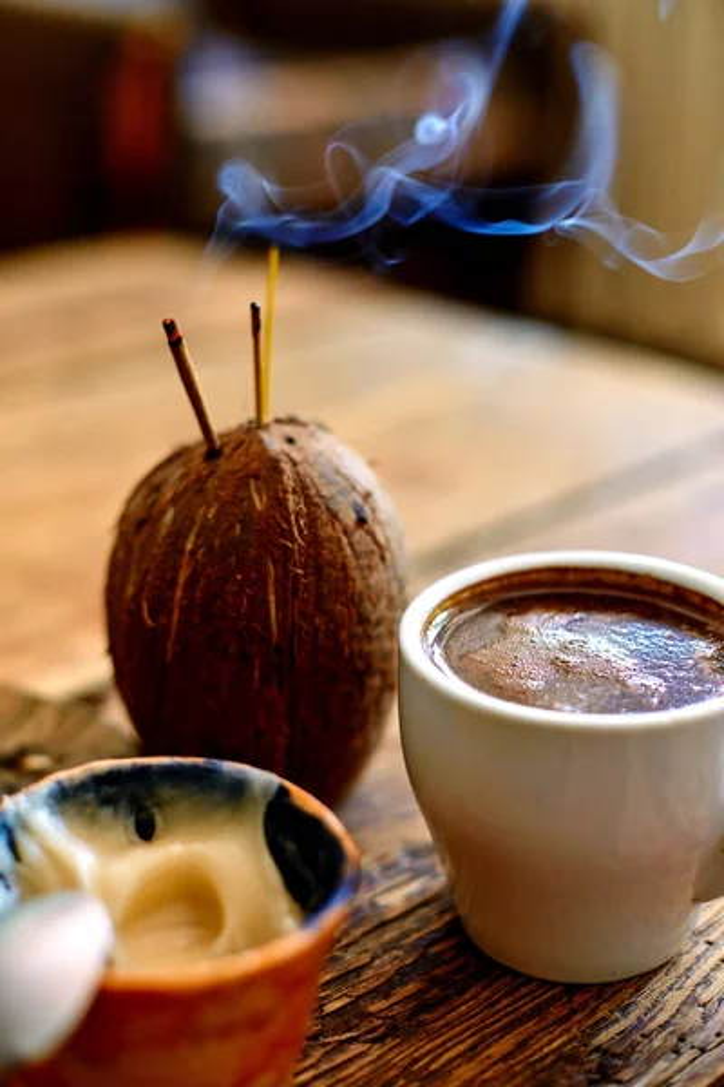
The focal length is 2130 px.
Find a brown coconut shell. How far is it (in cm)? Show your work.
Pixel: (261, 604)
Opposite edges: (247, 426), (276, 770)
Apparent size = √((276 - 247)² + (770 - 426)²) = 345 px
Actual size ≈ 10.3 cm
Depth = focal length × actual size / apparent size = 2130 × 10.3 / 345 = 63.6 cm
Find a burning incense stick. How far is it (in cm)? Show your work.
Pixel: (270, 319)
Opposite edges: (265, 417), (274, 245)
Apparent size = √((274 - 265)² + (417 - 245)²) = 172 px
Actual size ≈ 5.2 cm
Depth = focal length × actual size / apparent size = 2130 × 5.2 / 172 = 64.4 cm
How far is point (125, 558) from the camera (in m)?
0.651
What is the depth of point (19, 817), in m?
0.543
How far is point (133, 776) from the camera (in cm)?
56.3
